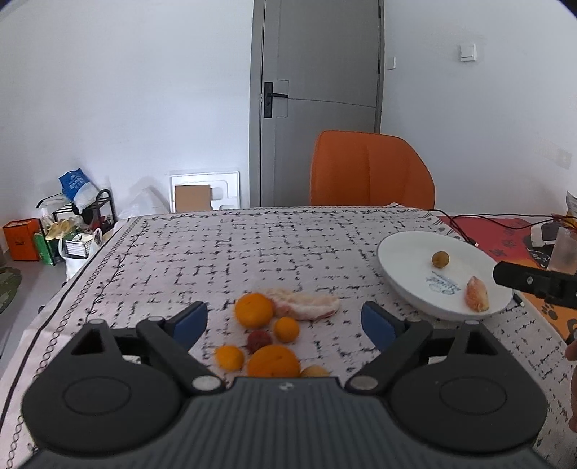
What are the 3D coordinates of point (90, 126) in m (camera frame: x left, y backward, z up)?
(1.344, -1.350, 0.784)

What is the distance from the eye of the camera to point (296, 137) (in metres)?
1.639

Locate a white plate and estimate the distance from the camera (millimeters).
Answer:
(404, 263), 360 millimeters

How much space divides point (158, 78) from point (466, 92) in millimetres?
1709

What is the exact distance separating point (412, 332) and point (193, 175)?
1.739m

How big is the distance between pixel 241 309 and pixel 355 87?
1750 mm

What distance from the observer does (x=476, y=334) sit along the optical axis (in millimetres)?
75

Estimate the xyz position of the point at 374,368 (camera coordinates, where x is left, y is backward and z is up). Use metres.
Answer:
(-0.024, -0.065, -0.035)

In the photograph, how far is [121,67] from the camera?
1.220 metres

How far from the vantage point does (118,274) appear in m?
0.329

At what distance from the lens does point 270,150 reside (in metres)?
1.653

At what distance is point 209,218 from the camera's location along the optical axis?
50.9 centimetres

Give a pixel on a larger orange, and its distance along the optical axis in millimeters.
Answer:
(274, 363), 191 millimeters

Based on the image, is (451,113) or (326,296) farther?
(451,113)

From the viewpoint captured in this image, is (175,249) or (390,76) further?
(390,76)

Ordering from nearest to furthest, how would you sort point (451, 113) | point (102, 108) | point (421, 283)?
point (421, 283) → point (451, 113) → point (102, 108)

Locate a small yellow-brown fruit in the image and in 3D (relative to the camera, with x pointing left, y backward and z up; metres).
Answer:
(440,259), at (-0.228, -0.350, -0.027)

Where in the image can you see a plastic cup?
(564, 249)

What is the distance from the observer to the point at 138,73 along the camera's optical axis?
127.3cm

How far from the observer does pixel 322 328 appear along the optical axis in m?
0.268

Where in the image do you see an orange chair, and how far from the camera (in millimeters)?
(371, 170), 851 millimeters

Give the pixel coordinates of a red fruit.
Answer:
(259,340)

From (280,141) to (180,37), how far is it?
38.83 inches
